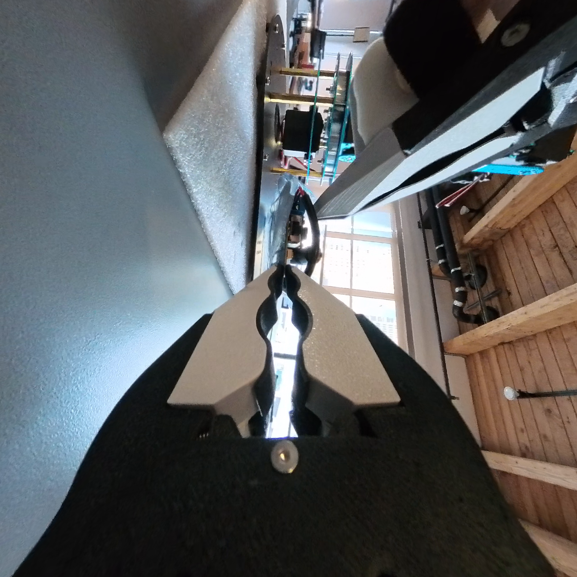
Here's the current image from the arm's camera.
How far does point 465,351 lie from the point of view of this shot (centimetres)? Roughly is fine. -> 319 cm.
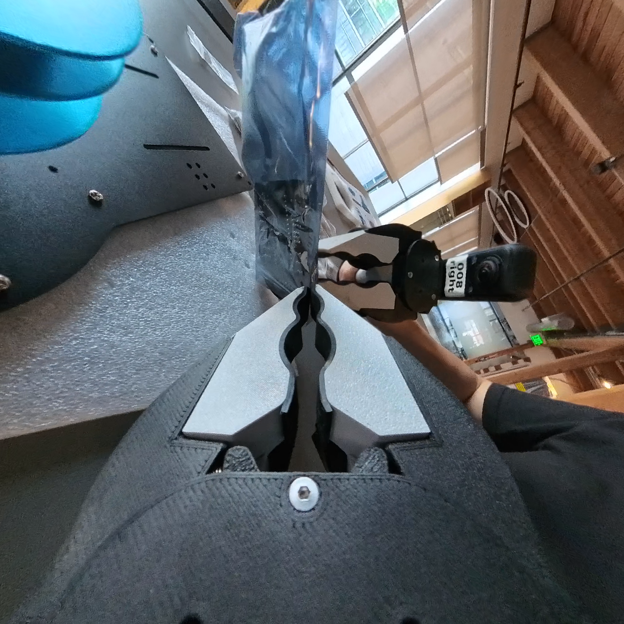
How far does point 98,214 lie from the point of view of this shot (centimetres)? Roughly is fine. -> 11 cm.
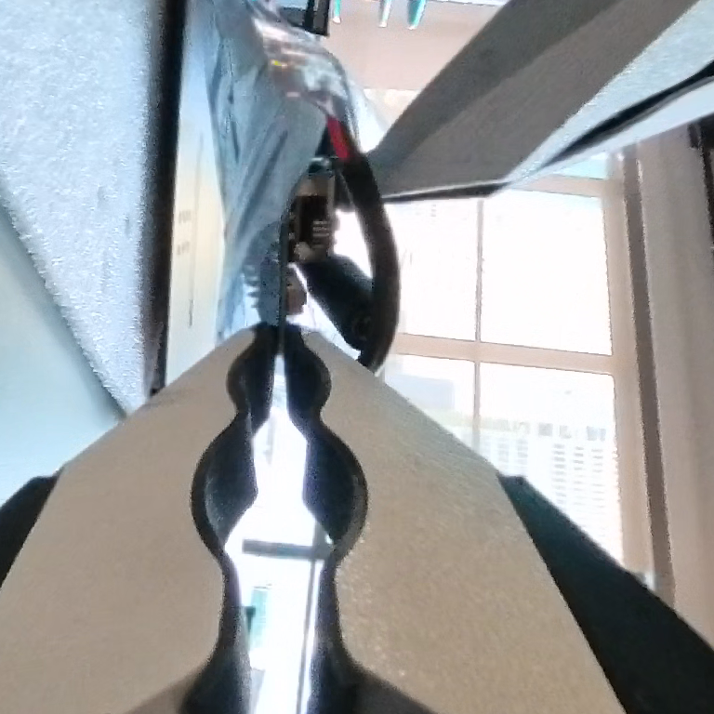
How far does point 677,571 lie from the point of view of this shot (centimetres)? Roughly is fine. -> 350 cm.
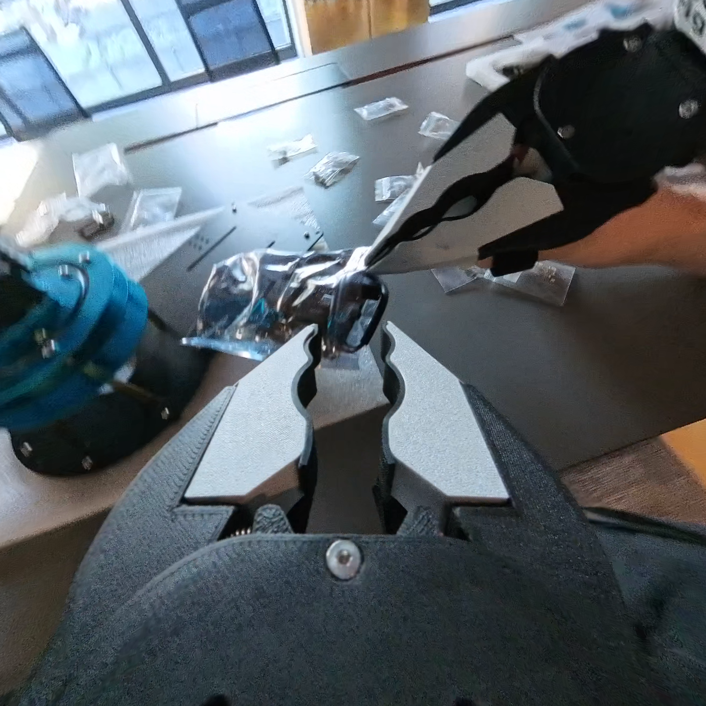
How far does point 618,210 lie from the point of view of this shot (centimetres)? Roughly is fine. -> 14 cm.
